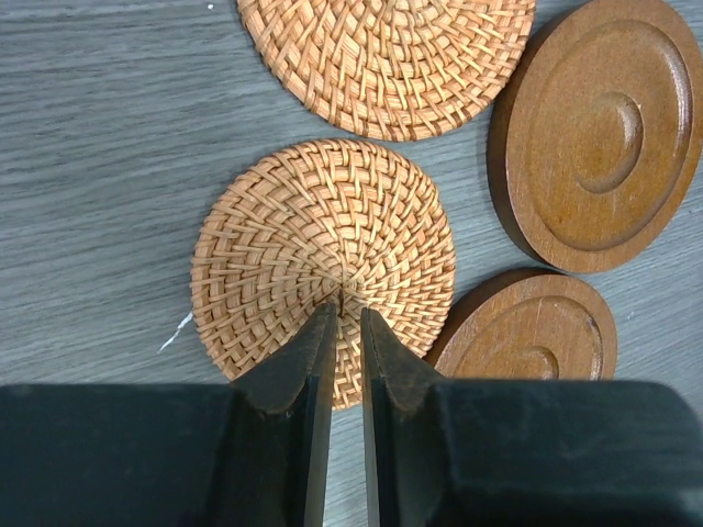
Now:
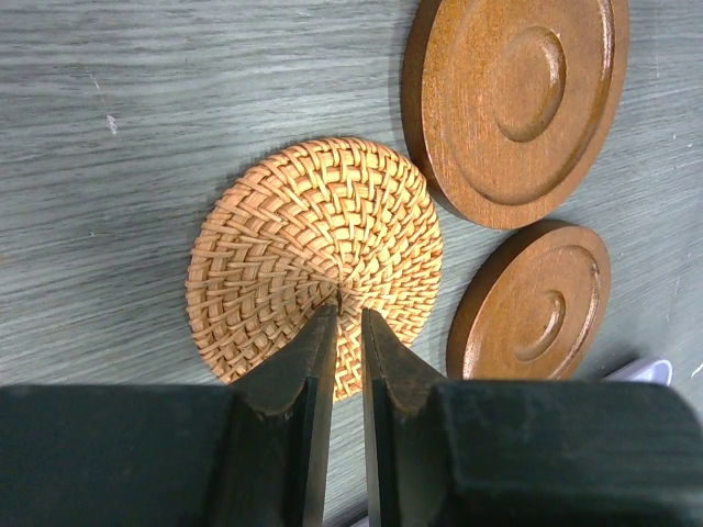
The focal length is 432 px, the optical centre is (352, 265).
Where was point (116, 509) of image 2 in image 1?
on the gripper
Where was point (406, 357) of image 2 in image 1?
on the gripper
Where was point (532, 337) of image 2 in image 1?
hidden
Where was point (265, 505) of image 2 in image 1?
on the gripper
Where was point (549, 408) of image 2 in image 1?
on the gripper
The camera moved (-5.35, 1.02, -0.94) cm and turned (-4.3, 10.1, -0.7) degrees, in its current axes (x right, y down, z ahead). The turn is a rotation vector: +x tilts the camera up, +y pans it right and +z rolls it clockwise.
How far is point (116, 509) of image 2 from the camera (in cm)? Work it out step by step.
Same point in image 1: it moves with the camera, so can't triangulate
Depth by eye ~ 2.9 cm
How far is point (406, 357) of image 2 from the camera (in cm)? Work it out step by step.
Same point in image 1: it moves with the camera, so can't triangulate
Depth by eye ~ 9.6 cm
